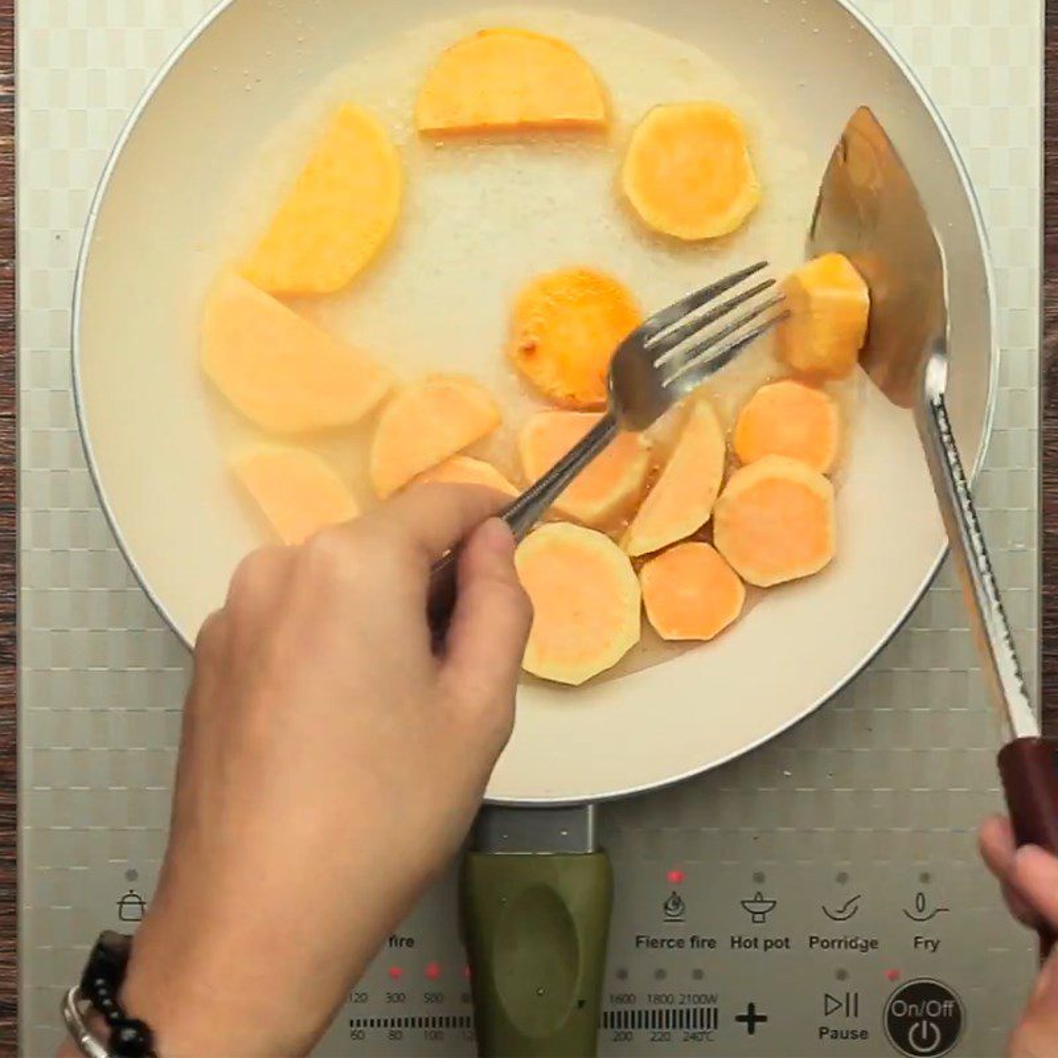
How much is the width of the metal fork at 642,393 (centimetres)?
2.0 centimetres, roughly.
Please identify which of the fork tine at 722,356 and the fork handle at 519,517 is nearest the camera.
The fork handle is closest.
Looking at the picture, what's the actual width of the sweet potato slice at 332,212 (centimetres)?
It measures about 3.0 centimetres.
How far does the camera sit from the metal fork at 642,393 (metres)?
Estimated at 0.571 metres.
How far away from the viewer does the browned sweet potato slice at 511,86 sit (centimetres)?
Maybe 58.8 centimetres.
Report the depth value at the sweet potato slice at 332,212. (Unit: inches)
Looks like 23.2 inches.
